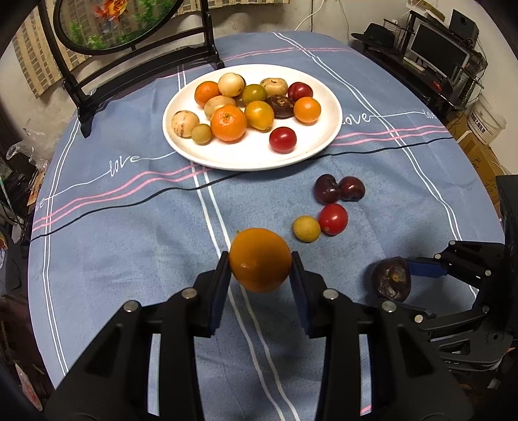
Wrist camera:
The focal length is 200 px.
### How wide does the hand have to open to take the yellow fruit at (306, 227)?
2.8 cm.

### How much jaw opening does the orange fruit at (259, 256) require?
3.5 cm.

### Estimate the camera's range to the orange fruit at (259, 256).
10.1 cm.

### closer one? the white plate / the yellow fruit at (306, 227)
The yellow fruit.

